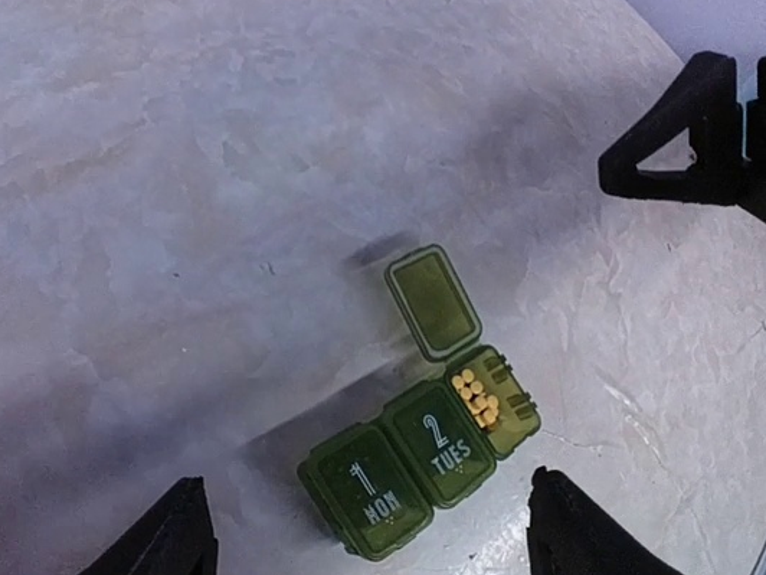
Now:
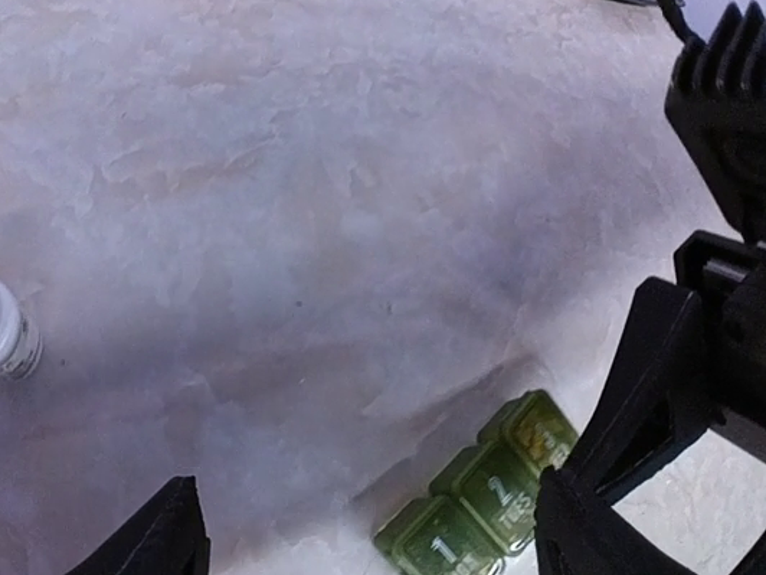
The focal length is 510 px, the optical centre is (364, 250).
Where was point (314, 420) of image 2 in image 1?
[201, 388]
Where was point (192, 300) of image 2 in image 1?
[72, 284]
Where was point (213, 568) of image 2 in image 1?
hidden
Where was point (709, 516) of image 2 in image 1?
[682, 450]
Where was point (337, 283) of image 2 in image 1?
[214, 250]
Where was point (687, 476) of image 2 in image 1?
[647, 410]
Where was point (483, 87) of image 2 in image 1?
[362, 47]
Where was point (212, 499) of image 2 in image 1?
[107, 479]
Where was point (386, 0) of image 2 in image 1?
out of view
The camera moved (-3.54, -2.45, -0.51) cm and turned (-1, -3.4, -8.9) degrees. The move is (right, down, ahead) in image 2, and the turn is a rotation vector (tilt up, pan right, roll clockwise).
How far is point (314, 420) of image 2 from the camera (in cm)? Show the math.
Match in image 1: (201, 388)
Lens distortion: too large to triangulate
Estimated depth ≈ 17.6 cm
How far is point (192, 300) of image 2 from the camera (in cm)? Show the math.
Match in image 1: (72, 284)
Lens distortion: too large to triangulate
Estimated depth ≈ 17.8 cm
